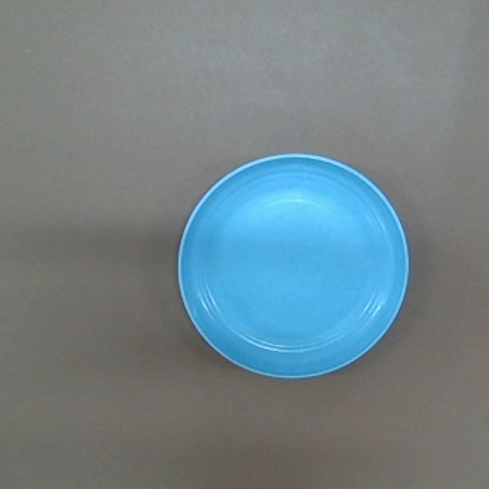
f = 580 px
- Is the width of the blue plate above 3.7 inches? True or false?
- True.
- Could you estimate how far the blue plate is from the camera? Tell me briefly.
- It's roughly 20.1 inches from the lens.
